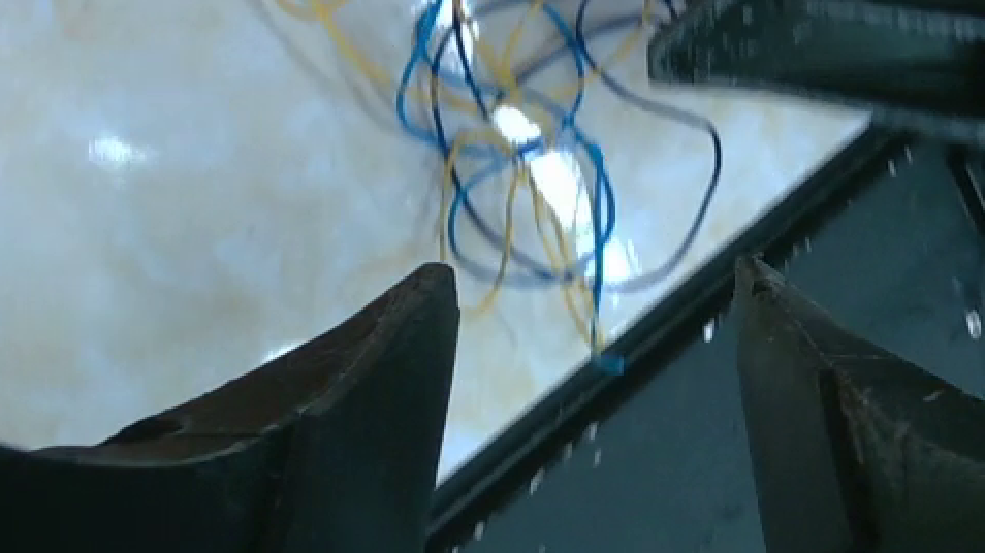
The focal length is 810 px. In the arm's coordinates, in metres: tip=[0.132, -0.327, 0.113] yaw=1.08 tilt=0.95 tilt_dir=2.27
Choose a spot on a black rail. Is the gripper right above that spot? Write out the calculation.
Black rail: pixel (618, 508)
Spot straight below the gripper: (440, 240)
Gap right in the image ≈ 0.060 m
Gap up in the image ≈ -0.093 m
Image right, in the arm's axes = (cos(yaw), sin(yaw)) = (cos(1.08), sin(1.08)) = (0.471, 0.882)
Image up, in the arm's axes = (-sin(yaw), cos(yaw)) = (-0.882, 0.471)
Move = gap right * image right + gap up * image up = 0.060 * (0.471, 0.882) + (-0.093) * (-0.882, 0.471) = (0.110, 0.009) m
Target = tip + move = (0.132, -0.327) + (0.110, 0.009) = (0.242, -0.318) m
Length of the move = sqrt(0.110^2 + 0.009^2) = 0.110 m
Lined up (within 0.02 m)? 0.110 >= 0.02, so no
